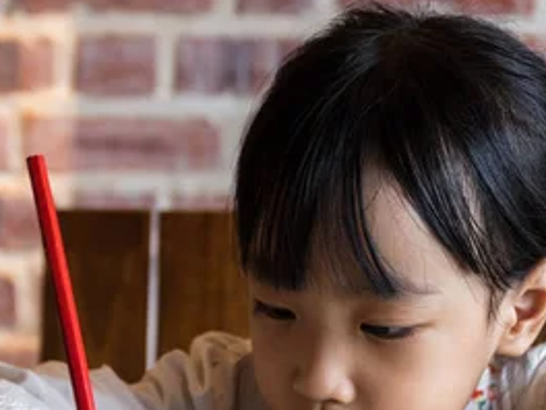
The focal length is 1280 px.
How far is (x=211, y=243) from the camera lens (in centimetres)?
113

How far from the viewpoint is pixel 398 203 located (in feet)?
2.62

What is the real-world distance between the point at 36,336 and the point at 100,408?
0.56 metres

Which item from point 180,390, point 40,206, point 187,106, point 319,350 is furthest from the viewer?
point 187,106

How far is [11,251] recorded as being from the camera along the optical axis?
145 centimetres

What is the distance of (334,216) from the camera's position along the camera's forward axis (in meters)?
0.79

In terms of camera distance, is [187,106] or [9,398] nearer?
[9,398]

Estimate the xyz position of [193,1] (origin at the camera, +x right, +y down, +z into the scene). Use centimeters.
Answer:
(-9, -23, 144)

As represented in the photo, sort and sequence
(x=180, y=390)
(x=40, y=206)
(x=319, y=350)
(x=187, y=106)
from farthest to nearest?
1. (x=187, y=106)
2. (x=180, y=390)
3. (x=319, y=350)
4. (x=40, y=206)

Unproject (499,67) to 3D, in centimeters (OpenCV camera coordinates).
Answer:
(16, -10, 91)

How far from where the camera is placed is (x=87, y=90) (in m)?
1.44

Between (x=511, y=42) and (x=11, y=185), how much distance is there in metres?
0.69

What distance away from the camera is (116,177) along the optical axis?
4.75ft

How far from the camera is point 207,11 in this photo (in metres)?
1.45

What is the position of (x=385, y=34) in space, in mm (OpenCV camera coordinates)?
(80, -120, 908)

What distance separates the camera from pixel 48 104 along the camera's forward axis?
145 cm

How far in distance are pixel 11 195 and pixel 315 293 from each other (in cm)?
74

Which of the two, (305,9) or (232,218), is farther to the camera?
(305,9)

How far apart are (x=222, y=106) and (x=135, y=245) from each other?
347 millimetres

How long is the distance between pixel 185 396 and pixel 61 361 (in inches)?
4.9

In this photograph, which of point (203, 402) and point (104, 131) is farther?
point (104, 131)

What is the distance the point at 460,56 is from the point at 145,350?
1.35ft

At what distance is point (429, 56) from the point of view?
2.91ft
